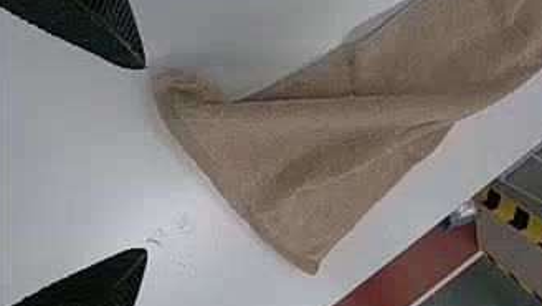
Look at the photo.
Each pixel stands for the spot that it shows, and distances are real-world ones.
point (75, 105) to point (240, 20) straight line:
0.135 m
real distance point (324, 293) to point (475, 30):
0.395 m
viewer distance to point (78, 106):
0.263 m
viewer distance to point (243, 101):
0.311 m
distance to point (324, 293) minus distance to point (75, 105):
0.260 m
point (475, 30) camera distance:
0.375 m
camera-to-point (240, 20) distance:
0.278 m
true distance point (243, 101) to point (78, 106):
0.125 m
